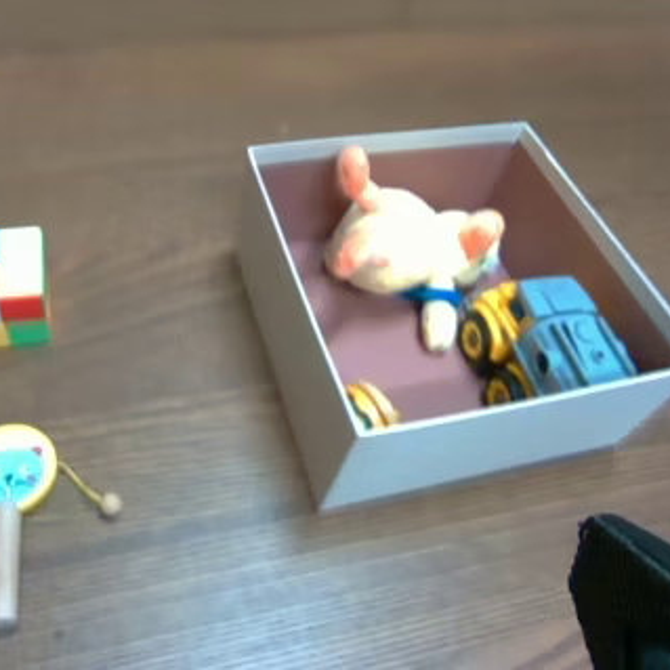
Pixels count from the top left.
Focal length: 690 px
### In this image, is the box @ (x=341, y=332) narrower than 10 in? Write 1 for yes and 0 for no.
1

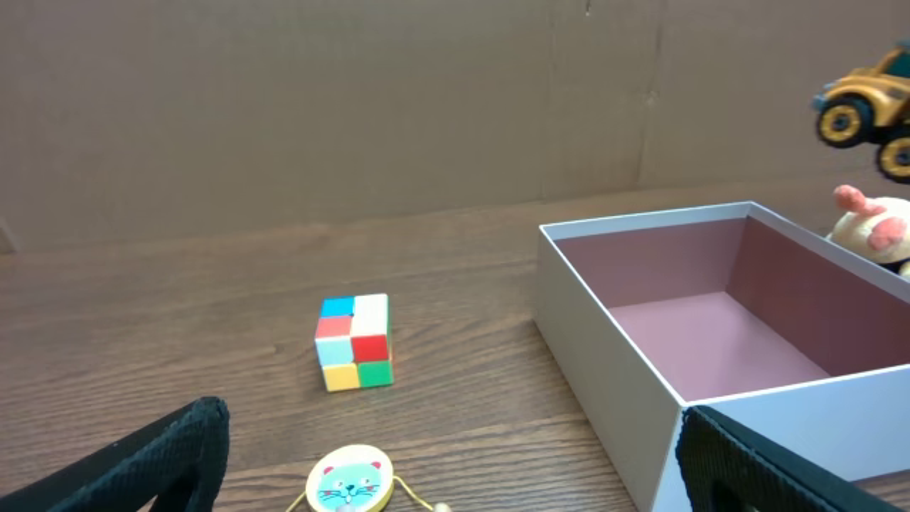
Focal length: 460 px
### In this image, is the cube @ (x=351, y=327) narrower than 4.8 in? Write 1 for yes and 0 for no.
1

